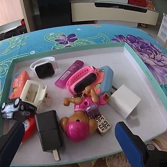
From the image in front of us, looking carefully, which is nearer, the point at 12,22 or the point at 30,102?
the point at 30,102

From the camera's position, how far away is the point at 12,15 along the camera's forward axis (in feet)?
3.397

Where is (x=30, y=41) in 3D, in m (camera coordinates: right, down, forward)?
(-0.165, -0.137, 0.332)

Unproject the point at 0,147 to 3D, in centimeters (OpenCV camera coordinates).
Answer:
(-5.6, 4.4, 5.7)

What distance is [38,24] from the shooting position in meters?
1.282

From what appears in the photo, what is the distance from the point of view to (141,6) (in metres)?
1.232

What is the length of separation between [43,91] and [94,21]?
1.507 meters

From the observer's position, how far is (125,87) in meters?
0.194

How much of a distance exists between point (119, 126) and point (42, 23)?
4.273 ft

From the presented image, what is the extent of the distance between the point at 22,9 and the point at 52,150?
0.991 meters

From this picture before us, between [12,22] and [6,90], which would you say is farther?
[12,22]

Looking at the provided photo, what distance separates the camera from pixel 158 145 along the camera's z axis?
0.494ft

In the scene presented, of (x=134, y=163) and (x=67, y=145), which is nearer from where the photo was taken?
(x=134, y=163)

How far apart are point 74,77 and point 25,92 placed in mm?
94

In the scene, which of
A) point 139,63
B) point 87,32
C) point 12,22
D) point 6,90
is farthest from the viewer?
point 12,22

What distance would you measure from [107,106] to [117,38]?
0.242m

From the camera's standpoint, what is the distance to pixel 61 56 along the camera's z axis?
0.895ft

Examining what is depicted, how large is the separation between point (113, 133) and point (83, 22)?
1.463 m

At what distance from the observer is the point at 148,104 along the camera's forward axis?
0.202 m

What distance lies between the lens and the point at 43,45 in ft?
1.038

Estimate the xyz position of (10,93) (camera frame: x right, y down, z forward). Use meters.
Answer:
(-0.136, 0.018, 0.190)

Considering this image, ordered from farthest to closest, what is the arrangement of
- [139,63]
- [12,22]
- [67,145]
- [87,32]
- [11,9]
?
1. [12,22]
2. [11,9]
3. [87,32]
4. [139,63]
5. [67,145]

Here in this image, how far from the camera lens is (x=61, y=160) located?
0.141 metres
